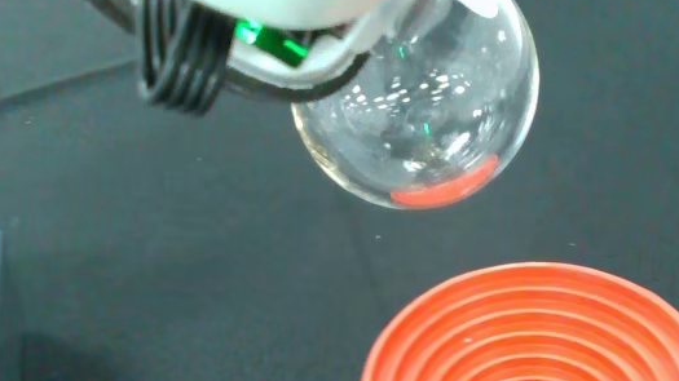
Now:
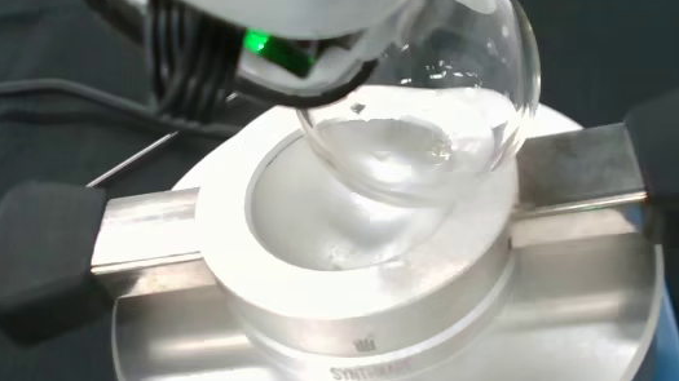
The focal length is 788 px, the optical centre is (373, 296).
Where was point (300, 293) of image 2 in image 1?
out of view
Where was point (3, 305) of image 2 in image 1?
out of view
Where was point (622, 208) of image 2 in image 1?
out of view
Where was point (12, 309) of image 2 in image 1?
out of view
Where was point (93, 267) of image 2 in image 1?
out of view
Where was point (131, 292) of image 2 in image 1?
out of view
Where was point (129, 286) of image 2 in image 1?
out of view
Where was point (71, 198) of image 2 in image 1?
out of view
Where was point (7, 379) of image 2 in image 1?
out of view
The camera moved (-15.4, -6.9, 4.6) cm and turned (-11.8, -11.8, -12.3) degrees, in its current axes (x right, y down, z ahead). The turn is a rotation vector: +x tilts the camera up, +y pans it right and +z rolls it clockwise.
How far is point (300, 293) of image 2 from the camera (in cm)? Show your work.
Same point in image 1: out of view, so can't triangulate
Depth by eye ≈ 17.8 cm
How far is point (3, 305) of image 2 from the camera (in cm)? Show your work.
Same point in image 1: out of view, so can't triangulate
Depth by eye ≈ 18.7 cm
